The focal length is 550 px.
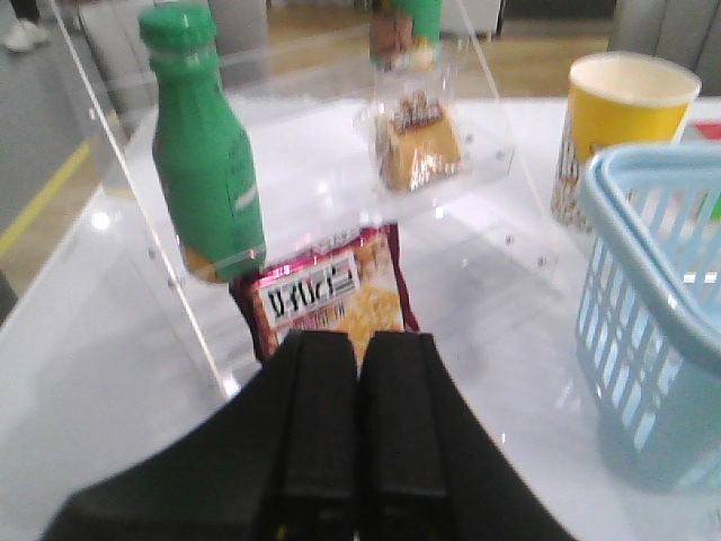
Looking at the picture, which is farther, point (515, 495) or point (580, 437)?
point (580, 437)

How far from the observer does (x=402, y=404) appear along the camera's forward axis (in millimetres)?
89

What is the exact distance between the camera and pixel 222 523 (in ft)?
0.195

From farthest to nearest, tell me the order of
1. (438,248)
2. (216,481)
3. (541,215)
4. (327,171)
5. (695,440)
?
(327,171) > (541,215) > (438,248) > (695,440) > (216,481)

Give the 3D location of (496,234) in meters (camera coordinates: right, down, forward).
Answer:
(0.164, -0.013, 0.673)

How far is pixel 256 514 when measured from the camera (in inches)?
2.42

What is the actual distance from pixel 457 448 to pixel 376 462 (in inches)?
0.49

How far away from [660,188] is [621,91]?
0.814ft

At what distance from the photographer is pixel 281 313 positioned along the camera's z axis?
409 mm

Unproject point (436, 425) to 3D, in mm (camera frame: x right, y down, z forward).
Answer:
(11, 27, 84)

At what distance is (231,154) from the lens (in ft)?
1.224

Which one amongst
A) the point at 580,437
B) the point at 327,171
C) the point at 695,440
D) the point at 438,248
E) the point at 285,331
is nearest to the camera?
the point at 695,440

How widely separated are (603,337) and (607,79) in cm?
34.2

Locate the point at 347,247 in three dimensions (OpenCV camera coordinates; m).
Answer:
(-0.011, 0.001, 0.444)

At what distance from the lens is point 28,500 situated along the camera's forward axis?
1.377 feet

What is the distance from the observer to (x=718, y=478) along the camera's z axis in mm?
359

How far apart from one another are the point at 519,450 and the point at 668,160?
25.9 centimetres

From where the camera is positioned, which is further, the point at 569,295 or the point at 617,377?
the point at 569,295

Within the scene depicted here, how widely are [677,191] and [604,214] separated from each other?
11.0 cm

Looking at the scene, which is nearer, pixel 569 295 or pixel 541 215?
pixel 569 295

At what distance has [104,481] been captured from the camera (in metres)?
0.065

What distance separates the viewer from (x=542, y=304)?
0.577 meters

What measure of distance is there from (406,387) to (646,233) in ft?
1.050
